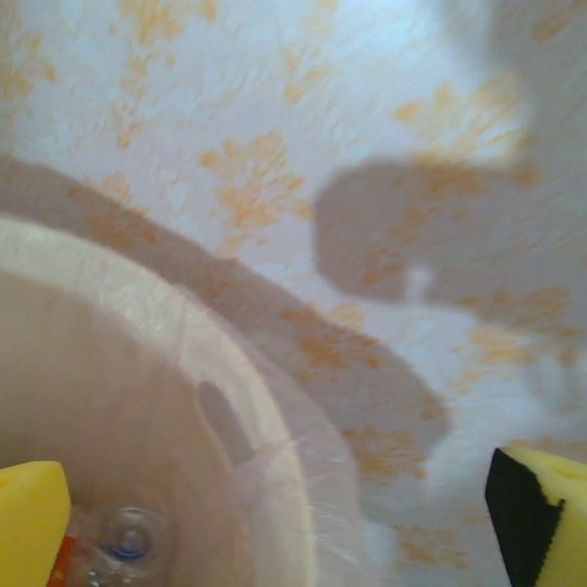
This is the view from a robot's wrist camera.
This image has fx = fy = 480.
[request] For the gripper to line up with the bottle located at (122, 538), what vertical move in the gripper frame is needed? In millimetres, please. Positive means down.
[reply] 146
[request] Along the approach direction, how far is the bin located at (263, 404) past the fingertips? In millimetres, please.
[reply] 94
[request] Give the lateral move that would center the gripper on the bin located at (263, 404). In millimetres, please. Count right as positive.
[reply] -5
[request] How far ahead, along the approach direction, is the bottle located at (122, 538) from the gripper fingers? In millimetres, please.
[reply] 94
[request] How far must I translate sideways so my jaws align with the bottle located at (122, 538)? In millimetres, please. Use signs: + is right.
[reply] -77
